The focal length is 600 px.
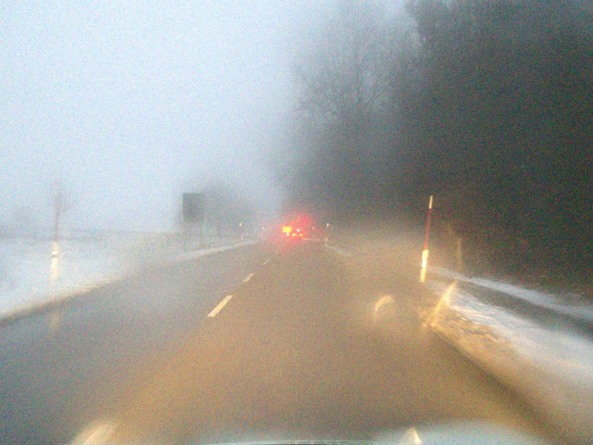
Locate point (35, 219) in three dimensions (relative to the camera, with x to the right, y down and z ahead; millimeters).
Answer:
(-6168, -60, 14112)

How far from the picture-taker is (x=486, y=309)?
11.3 meters

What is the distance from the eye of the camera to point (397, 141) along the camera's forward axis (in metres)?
26.4

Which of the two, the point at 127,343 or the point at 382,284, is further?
the point at 382,284

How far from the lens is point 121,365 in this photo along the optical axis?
6.56 meters

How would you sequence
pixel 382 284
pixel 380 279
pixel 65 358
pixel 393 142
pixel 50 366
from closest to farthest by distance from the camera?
pixel 50 366 < pixel 65 358 < pixel 382 284 < pixel 380 279 < pixel 393 142

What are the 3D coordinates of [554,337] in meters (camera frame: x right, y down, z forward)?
(3.73, 1.59, 8.67)

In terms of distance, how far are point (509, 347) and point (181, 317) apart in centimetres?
515

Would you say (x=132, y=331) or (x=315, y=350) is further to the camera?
(x=132, y=331)

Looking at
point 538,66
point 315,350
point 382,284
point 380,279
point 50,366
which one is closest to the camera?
point 50,366

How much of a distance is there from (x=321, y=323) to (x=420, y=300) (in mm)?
3153

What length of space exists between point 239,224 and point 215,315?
53.8m

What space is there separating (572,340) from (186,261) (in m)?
18.2

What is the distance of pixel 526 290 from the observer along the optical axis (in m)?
17.1

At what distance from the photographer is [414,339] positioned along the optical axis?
818 cm

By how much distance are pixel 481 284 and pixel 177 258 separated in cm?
1342

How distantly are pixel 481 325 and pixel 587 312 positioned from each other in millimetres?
4886

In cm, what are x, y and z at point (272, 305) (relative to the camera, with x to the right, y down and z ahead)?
(-44, 148, 1120)

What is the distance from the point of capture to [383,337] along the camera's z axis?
833 centimetres

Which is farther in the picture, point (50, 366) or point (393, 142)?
point (393, 142)

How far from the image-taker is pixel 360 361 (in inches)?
269

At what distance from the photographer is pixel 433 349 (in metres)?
7.58

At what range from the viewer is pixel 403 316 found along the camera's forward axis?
1018 centimetres
